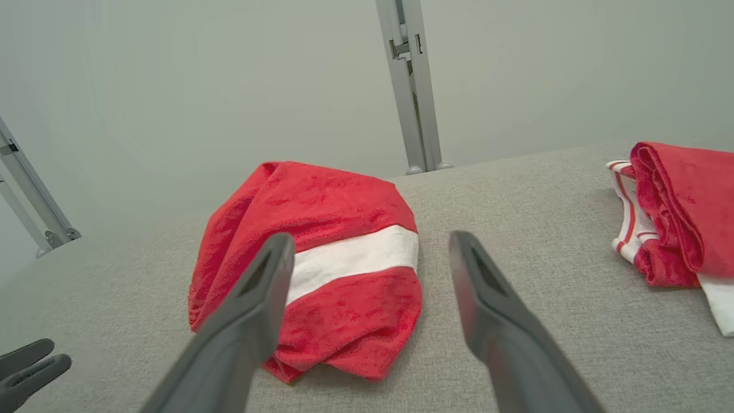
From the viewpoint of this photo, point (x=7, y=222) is 0.877 m away.
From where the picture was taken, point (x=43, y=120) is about 0.928 m away.
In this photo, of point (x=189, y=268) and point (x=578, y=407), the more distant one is point (x=189, y=268).
